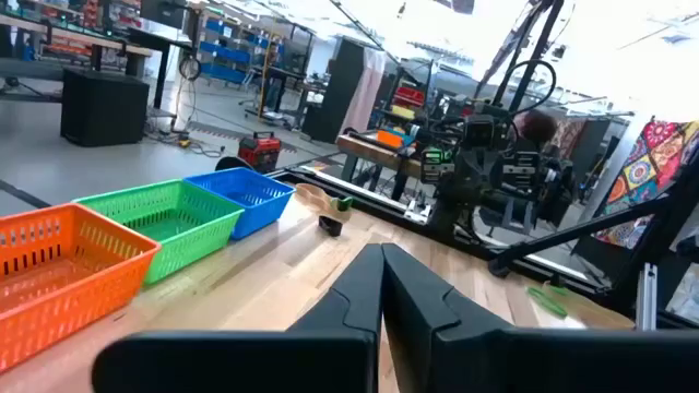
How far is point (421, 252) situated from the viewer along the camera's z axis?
2.185ft

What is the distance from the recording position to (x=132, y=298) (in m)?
0.326

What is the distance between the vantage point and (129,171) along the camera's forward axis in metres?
2.675

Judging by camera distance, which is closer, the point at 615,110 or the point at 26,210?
the point at 26,210

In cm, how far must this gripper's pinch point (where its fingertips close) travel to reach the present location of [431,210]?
70.8

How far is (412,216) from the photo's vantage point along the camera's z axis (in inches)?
30.99

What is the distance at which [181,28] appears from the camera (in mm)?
3907

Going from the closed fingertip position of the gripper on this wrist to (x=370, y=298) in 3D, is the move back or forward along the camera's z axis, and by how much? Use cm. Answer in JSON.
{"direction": "back", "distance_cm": 4.0}

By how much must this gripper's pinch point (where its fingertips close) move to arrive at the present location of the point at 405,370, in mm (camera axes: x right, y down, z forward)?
(2, 19, -32)

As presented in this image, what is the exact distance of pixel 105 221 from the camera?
332 mm

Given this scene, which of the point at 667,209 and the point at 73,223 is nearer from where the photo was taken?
the point at 73,223

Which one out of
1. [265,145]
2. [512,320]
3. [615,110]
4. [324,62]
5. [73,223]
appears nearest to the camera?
[73,223]

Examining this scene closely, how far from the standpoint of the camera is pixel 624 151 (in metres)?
4.143

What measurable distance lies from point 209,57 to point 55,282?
5.856 m

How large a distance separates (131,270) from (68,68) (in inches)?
132.44

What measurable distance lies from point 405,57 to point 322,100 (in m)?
1.387

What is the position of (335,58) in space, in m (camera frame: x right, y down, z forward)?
(-0.236, -2.094, 5.237)

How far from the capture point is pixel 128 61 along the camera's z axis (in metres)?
3.400

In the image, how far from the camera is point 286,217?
622 millimetres

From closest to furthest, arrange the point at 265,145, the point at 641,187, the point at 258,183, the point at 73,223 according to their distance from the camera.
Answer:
the point at 73,223 → the point at 258,183 → the point at 265,145 → the point at 641,187

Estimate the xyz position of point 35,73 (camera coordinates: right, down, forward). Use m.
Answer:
(-2.511, -0.999, 2.781)

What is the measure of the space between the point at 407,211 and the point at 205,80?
5607mm

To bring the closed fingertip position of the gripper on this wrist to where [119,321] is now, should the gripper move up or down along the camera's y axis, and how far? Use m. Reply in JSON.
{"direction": "down", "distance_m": 0.087}

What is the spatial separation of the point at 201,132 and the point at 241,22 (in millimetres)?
1981

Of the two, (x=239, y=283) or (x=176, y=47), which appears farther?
(x=176, y=47)

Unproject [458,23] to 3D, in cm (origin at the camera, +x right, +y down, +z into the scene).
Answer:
(145.4, -240.6, 480.2)

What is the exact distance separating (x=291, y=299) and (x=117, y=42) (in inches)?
144.35
